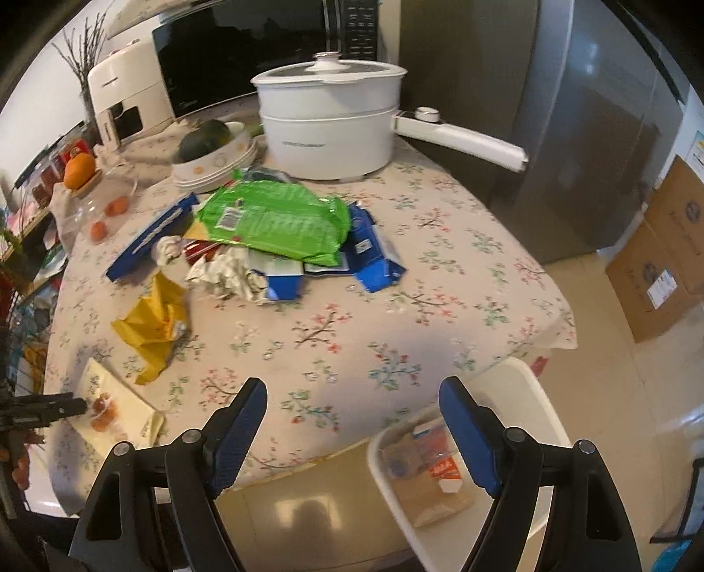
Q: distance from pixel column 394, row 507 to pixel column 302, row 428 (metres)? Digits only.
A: 0.126
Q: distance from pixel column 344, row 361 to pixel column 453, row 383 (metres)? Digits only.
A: 0.150
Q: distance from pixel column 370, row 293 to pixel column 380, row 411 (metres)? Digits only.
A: 0.122
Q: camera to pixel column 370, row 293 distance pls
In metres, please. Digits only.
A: 0.282
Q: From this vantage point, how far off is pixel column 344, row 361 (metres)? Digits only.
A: 0.243
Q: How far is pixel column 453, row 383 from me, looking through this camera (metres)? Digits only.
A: 0.103
